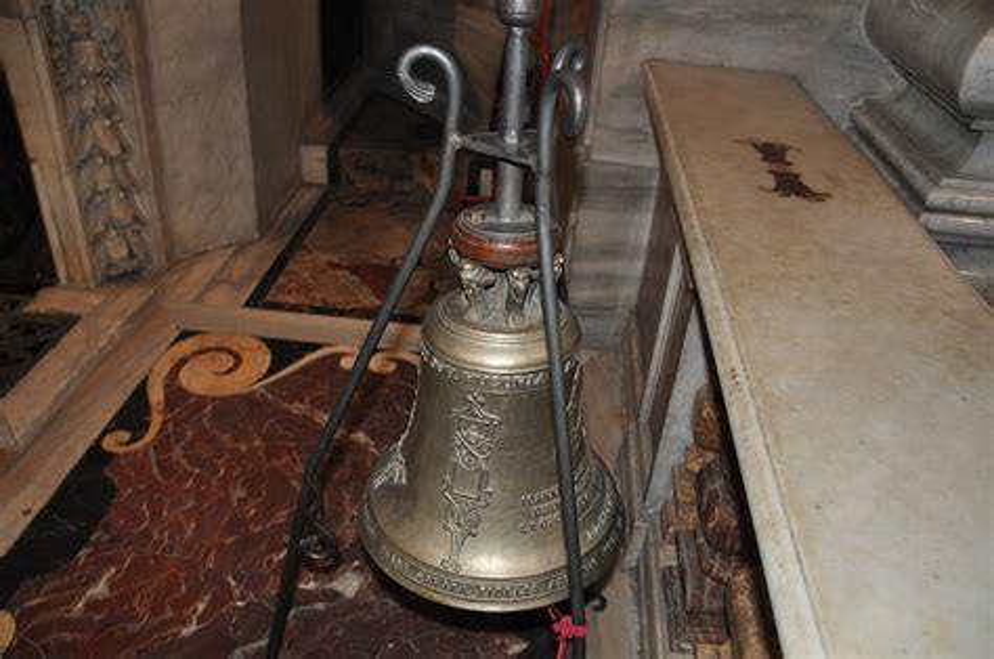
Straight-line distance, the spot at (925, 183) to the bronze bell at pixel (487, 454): 87cm.
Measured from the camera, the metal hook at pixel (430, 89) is 140cm away.
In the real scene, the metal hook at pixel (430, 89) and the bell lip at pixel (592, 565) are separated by 61cm, point to point.
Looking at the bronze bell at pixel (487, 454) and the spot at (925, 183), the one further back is the spot at (925, 183).
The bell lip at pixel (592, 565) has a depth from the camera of 155cm.
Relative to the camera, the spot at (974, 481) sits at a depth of 126cm.
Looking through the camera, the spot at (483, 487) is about 153cm away.
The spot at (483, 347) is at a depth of 144cm.
